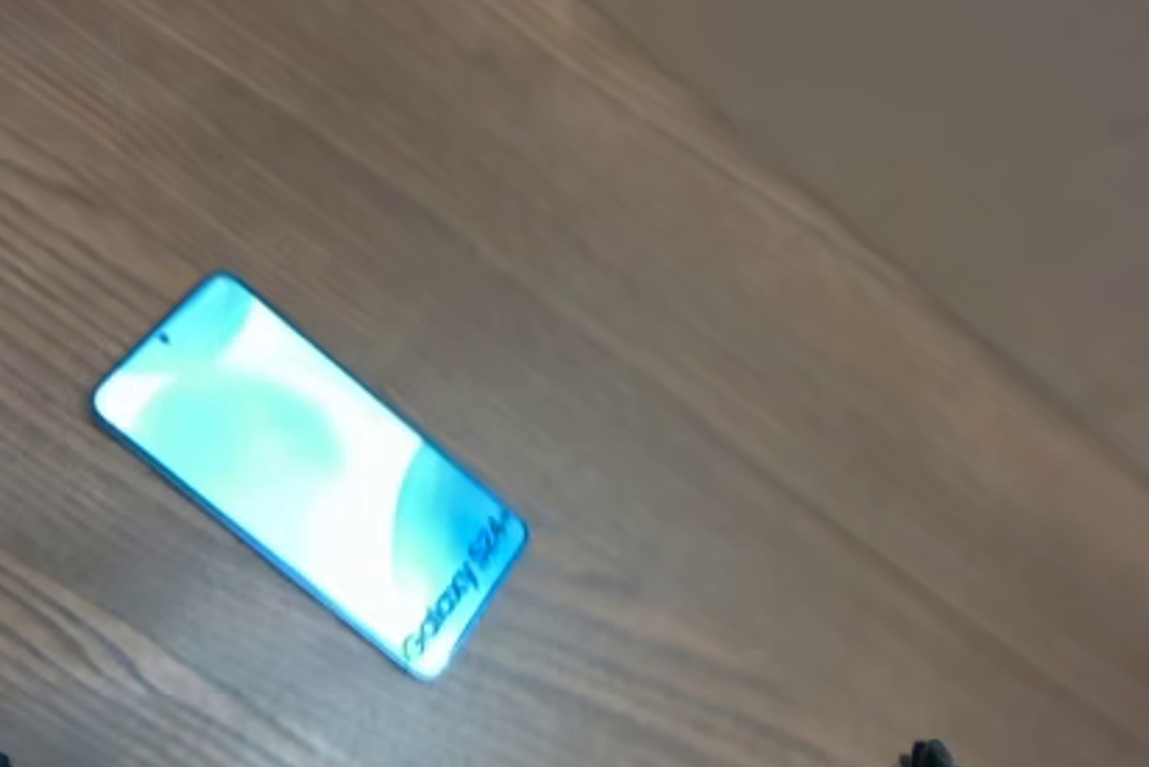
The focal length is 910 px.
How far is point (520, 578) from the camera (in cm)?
36.7
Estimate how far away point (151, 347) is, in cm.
32.7
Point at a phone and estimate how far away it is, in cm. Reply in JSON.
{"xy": [230, 403], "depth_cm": 33.3}
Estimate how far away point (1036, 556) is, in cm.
48.9
